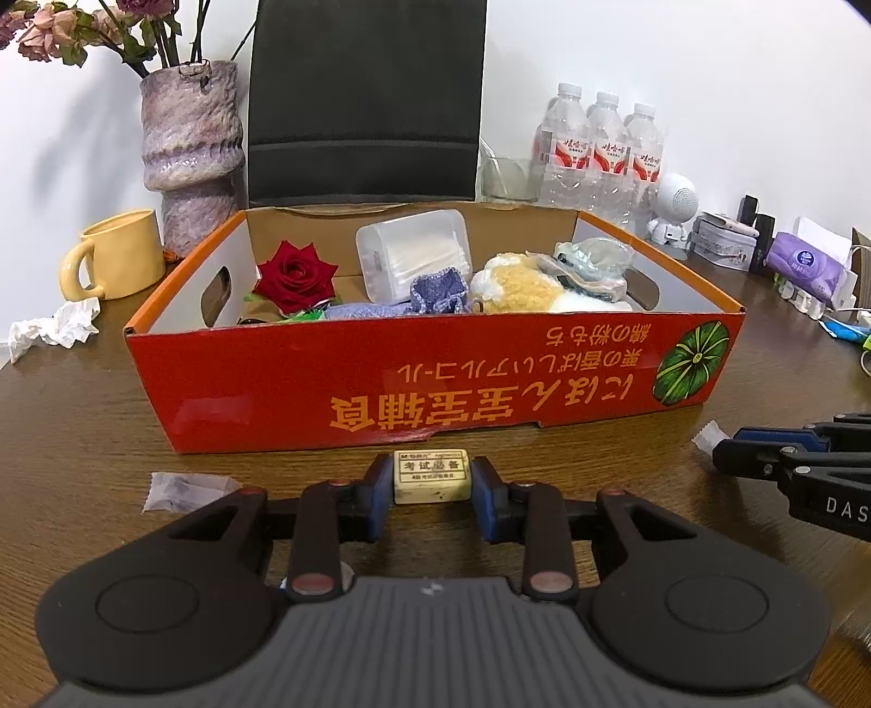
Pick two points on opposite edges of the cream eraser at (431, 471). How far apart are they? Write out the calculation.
Actual size ≈ 2.1 cm
Edge pixels: (430, 449), (433, 503)
Size in pixels = √((433 - 430)² + (503 - 449)²) = 54 px
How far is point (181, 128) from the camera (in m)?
0.325
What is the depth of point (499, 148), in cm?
51.0
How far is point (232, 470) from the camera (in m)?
0.173
